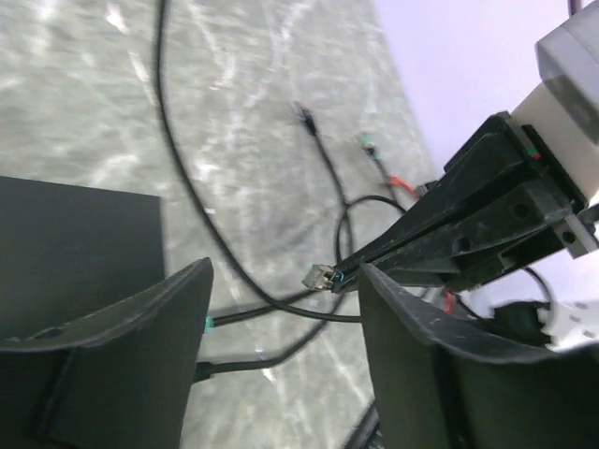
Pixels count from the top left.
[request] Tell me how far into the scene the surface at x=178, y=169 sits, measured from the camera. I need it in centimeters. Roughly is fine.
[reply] Around 29 centimeters
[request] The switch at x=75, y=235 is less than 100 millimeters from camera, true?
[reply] No
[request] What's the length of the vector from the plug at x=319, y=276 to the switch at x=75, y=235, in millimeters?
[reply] Around 133 millimeters
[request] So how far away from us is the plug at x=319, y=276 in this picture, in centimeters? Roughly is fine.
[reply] Around 19 centimeters
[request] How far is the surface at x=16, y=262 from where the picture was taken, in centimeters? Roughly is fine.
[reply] Around 17 centimeters
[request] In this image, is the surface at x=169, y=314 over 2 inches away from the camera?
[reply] Yes
